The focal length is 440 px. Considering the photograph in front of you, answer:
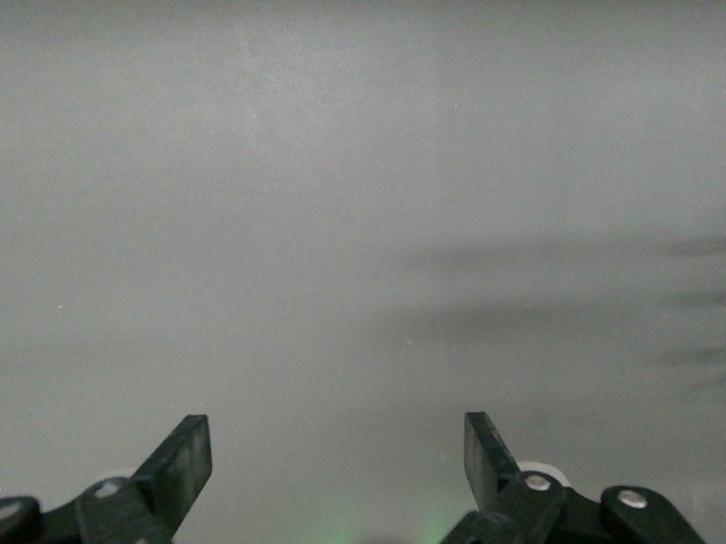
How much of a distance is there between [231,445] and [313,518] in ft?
0.555

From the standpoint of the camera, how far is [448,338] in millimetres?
568

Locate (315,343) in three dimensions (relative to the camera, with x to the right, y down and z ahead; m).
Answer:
(-0.066, 0.088, 0.576)

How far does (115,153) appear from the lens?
517 mm

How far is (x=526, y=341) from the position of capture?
1.858ft

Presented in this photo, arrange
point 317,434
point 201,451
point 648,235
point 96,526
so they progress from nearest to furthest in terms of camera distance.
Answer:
1. point 96,526
2. point 201,451
3. point 648,235
4. point 317,434

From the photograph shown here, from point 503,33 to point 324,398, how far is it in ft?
1.611

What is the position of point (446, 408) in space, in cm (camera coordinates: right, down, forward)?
(10.9, 17.9, 59.7)

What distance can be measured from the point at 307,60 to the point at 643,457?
26.74 inches

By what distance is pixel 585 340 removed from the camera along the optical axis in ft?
1.849

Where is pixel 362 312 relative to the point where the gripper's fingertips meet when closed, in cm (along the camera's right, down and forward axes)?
(0.5, -1.7, 39.8)

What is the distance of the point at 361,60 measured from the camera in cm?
48.1

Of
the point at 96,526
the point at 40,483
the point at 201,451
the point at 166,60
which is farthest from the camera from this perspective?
the point at 40,483

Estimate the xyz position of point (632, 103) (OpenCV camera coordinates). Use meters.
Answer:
(0.295, -0.193, 0.484)

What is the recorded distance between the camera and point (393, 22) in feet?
1.540

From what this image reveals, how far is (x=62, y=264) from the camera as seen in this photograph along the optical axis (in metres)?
0.558

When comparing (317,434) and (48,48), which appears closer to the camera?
(48,48)

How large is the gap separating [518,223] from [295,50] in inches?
12.70

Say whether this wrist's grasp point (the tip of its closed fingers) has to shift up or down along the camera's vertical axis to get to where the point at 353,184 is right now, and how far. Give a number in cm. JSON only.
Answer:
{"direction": "up", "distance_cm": 17.1}

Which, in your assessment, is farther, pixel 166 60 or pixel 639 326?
pixel 639 326

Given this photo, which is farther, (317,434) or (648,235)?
(317,434)

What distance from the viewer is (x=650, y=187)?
50.8 centimetres

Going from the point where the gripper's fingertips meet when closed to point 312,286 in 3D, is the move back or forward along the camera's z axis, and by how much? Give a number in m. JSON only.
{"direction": "forward", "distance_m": 0.391}

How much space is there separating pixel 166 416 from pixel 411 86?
1.779ft

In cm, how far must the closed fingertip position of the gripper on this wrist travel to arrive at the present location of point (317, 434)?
48.2

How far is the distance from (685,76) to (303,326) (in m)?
0.523

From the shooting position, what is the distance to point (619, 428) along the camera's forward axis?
23.52 inches
